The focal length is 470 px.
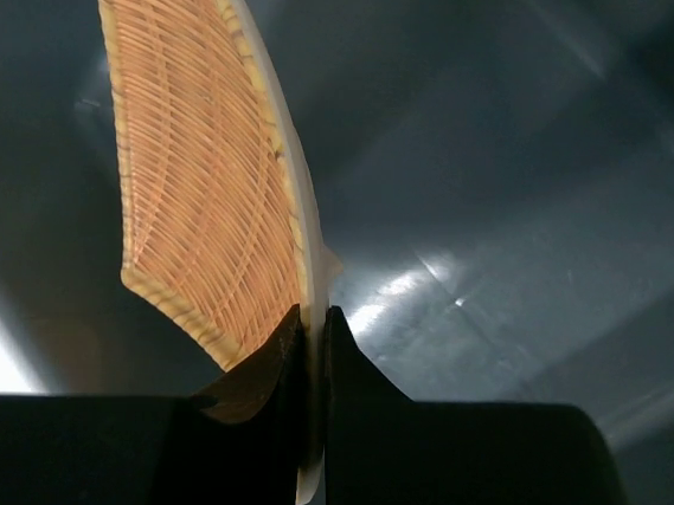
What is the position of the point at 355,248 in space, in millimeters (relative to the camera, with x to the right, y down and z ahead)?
(13, -2, 317)

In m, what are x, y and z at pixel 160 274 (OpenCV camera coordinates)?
(-0.092, 0.012, 0.241)

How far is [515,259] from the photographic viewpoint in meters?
0.281

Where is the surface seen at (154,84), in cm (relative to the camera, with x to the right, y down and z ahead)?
(-7.8, -7.2, 19.8)

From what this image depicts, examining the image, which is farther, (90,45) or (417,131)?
(90,45)

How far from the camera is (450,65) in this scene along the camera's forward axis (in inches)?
10.80

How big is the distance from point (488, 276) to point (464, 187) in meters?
0.057

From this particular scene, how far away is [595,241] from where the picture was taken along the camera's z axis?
263 millimetres

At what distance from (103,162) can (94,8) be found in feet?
0.368

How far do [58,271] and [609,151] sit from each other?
0.337 meters

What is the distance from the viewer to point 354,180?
0.308 meters

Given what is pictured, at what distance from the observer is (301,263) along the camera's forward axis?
12.5 cm

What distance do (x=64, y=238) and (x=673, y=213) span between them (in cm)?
37.3

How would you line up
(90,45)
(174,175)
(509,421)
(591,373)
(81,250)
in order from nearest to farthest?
(509,421) < (174,175) < (591,373) < (81,250) < (90,45)

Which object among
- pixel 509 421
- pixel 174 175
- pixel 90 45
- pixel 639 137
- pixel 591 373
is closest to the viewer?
pixel 509 421

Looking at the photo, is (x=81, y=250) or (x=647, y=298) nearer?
(x=647, y=298)

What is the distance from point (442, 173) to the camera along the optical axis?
0.942 ft

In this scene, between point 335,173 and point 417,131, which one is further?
point 335,173

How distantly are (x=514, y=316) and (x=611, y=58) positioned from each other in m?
0.152

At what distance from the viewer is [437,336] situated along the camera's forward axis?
307 mm

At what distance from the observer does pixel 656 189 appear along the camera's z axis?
0.248 meters

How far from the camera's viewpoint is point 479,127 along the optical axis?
0.902ft

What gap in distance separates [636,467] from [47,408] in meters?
0.309
